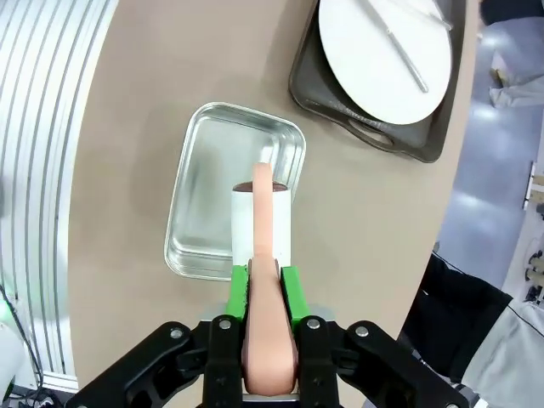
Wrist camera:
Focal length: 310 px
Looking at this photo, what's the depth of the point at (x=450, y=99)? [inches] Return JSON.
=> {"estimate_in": 17.0}
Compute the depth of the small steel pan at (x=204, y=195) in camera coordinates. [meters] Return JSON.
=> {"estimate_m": 0.354}
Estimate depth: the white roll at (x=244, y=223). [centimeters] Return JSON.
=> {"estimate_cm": 18.9}
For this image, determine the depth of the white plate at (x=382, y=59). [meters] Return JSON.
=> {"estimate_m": 0.379}
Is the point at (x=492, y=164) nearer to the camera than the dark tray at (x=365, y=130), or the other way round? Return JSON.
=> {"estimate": "dark tray at (x=365, y=130)"}
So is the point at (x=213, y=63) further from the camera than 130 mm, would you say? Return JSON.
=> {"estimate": true}
